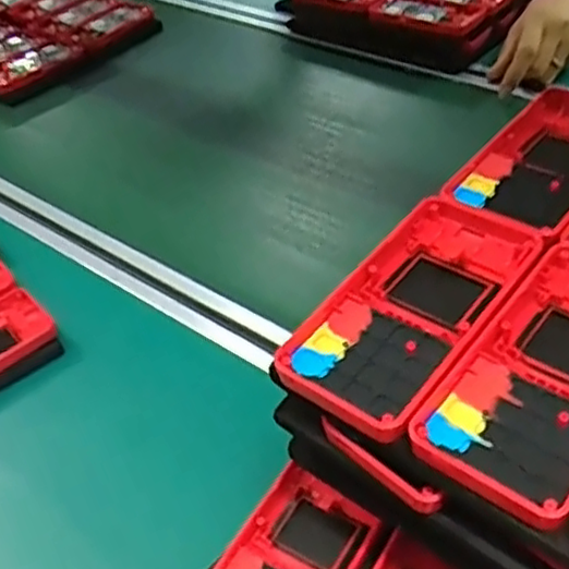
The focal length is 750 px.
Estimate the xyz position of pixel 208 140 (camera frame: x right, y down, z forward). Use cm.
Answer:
(-11.3, -21.6, 112.6)

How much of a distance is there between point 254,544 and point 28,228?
43.4 centimetres

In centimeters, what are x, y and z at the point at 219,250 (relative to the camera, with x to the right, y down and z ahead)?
(-11.2, -5.9, 129.5)

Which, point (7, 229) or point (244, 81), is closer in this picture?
point (7, 229)

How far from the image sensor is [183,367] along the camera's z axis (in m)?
0.592

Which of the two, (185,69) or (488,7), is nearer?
(488,7)

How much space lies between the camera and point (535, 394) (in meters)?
0.284

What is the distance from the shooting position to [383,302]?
1.090 feet

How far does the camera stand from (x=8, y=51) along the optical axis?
3.412 feet

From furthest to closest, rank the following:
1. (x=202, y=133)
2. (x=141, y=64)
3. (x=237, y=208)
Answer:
(x=237, y=208)
(x=202, y=133)
(x=141, y=64)

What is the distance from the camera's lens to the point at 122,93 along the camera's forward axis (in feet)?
3.277

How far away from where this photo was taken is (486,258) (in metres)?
0.342

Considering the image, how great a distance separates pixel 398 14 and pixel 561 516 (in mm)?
785

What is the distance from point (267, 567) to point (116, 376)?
0.806ft

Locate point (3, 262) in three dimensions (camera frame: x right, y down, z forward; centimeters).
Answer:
(-24.1, -1.9, 64.5)

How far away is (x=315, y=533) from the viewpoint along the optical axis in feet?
1.367

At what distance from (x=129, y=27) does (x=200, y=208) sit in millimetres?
296

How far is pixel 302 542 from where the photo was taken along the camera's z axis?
41.2 centimetres

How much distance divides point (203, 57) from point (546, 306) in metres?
0.867

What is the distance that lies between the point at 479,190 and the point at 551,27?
518 millimetres

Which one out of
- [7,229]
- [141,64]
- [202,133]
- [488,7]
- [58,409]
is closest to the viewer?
[58,409]

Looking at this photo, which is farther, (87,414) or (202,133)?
(202,133)

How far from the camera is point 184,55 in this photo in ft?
3.500
